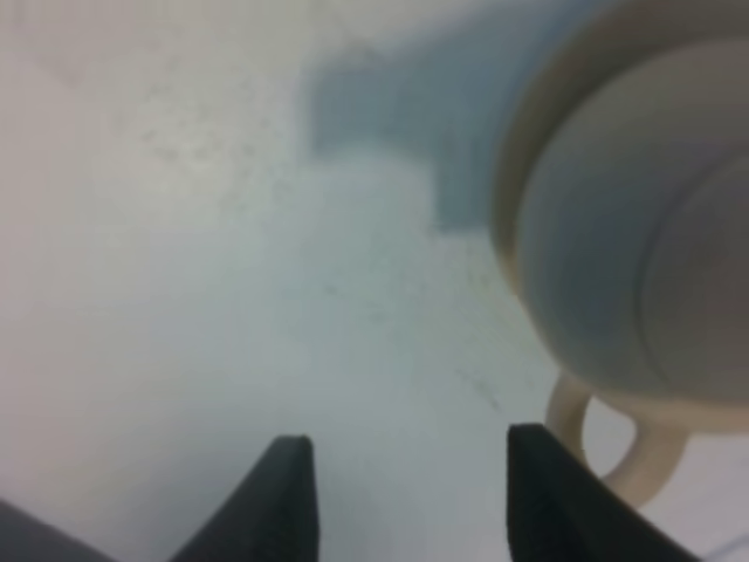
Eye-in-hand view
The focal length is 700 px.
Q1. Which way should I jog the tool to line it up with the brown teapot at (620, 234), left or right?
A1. The brown teapot at (620, 234)? right.

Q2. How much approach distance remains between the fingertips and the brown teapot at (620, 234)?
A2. 39 millimeters from the fingertips.

